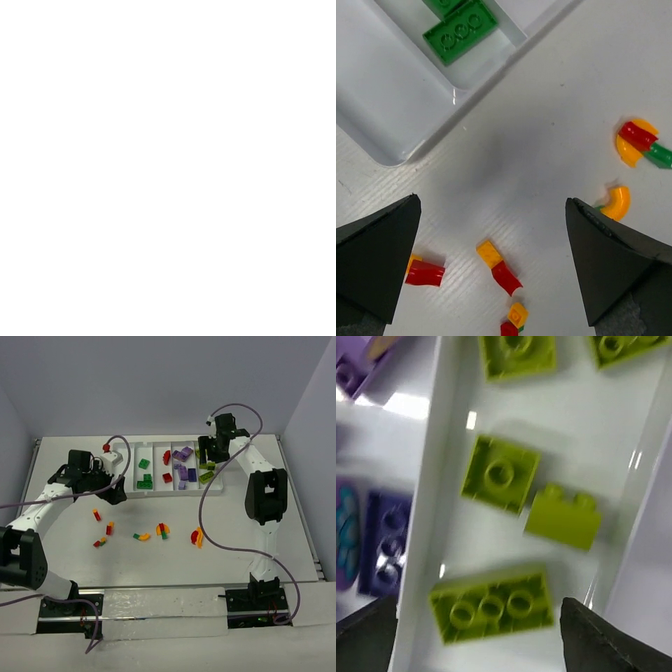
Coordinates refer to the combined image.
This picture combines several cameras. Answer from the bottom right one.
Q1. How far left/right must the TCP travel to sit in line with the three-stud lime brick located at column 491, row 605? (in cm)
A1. Right 0.5 cm

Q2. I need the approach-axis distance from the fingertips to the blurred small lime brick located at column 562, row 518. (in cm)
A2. 4.6 cm

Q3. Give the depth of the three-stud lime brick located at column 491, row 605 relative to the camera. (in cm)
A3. 20.8 cm

